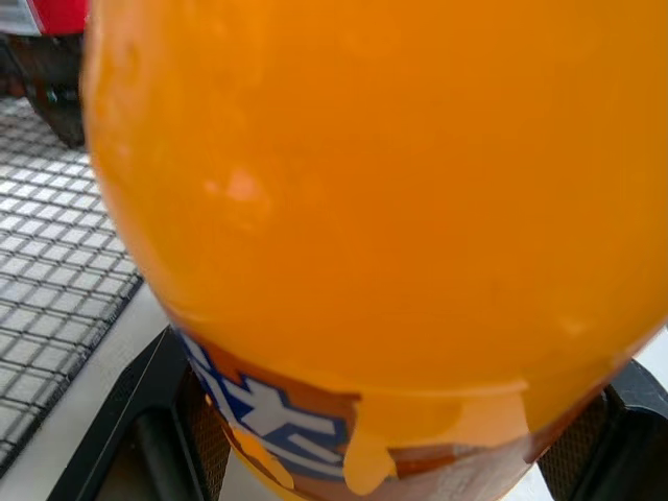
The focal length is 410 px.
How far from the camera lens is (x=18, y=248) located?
20.4cm

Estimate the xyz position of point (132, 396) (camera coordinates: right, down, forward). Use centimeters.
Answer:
(-3.1, 2.2, 6.2)

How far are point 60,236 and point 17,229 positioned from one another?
26 mm

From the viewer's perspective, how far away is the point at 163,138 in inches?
1.83

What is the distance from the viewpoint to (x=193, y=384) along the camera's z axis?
0.07 metres

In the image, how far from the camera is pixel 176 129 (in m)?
0.04

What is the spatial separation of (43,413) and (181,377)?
0.12m

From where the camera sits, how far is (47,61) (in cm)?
22.2

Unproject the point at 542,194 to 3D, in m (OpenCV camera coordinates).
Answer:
(0.021, -0.006, 0.042)

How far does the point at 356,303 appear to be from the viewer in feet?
0.14

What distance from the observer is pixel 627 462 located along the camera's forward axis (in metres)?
0.06

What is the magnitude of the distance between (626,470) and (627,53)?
2.28 inches

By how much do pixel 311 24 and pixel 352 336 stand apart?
0.03 metres

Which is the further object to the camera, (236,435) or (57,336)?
(57,336)

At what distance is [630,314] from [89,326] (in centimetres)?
18.5

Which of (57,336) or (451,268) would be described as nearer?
(451,268)

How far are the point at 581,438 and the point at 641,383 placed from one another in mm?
13

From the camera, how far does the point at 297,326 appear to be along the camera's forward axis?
0.150ft

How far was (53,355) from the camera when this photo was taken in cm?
16.1

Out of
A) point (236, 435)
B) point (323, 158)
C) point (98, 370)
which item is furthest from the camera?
point (98, 370)

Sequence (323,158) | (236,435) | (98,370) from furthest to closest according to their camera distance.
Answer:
(98,370) > (236,435) > (323,158)

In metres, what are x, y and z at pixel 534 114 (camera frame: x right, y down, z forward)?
(0.020, -0.014, 0.041)

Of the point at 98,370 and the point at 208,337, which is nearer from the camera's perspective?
the point at 208,337
